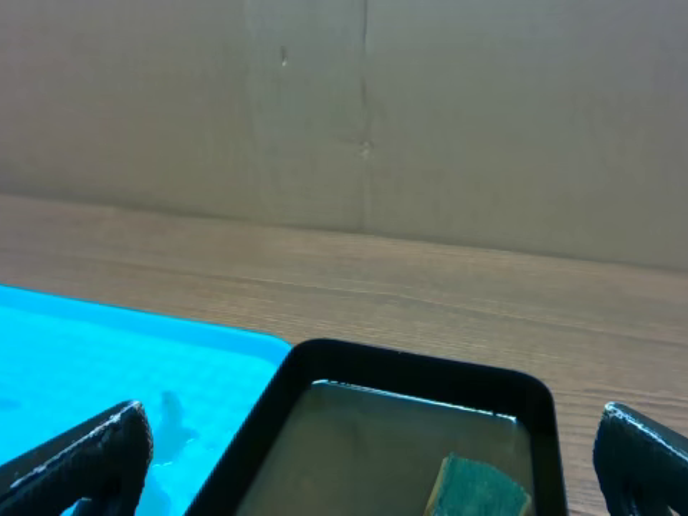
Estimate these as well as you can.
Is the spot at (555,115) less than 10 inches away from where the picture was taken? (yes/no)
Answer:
No
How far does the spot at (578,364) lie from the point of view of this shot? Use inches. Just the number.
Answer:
15.6
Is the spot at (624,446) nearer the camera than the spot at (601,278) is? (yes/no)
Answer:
Yes
